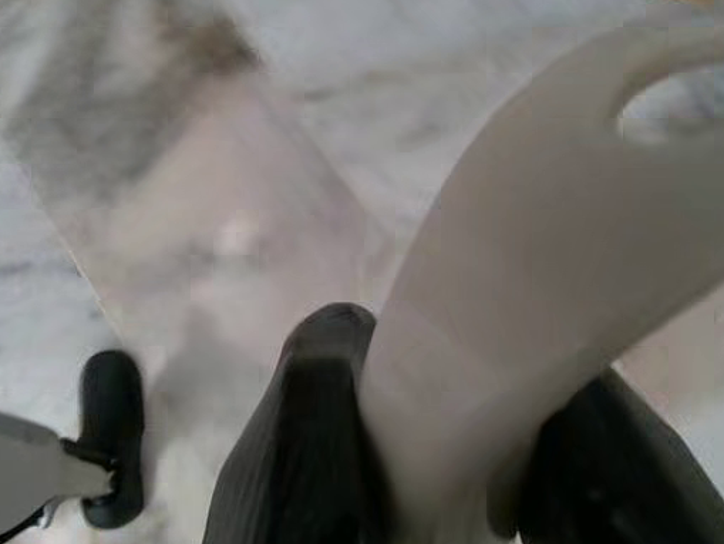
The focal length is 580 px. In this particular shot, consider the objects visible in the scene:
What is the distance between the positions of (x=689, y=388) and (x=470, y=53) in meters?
0.461

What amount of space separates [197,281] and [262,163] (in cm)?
15.9

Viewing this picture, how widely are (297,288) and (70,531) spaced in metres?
0.382

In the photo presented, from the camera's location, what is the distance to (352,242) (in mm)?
671

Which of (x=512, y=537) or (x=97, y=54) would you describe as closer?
(x=512, y=537)

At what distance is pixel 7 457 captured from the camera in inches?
16.03

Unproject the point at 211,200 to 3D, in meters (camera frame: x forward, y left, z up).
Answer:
(0.679, 0.180, 0.085)

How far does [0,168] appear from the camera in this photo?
2.260ft

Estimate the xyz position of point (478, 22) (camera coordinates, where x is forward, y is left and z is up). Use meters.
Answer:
(0.689, -0.139, 0.299)

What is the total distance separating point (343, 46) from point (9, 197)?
1.459 ft

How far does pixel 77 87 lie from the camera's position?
0.695 m

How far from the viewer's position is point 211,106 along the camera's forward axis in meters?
0.688

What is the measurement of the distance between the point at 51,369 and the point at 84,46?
396 millimetres

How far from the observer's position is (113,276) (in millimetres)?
673

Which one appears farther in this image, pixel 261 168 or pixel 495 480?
pixel 261 168

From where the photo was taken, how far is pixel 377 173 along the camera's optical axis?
0.677 m

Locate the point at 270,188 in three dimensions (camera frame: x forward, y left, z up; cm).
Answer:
(67.8, 10.9, 9.8)

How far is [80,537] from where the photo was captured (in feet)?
2.126

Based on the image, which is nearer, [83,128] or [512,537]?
[512,537]

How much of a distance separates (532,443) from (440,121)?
2.124ft

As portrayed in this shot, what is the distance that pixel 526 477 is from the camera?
0.069m
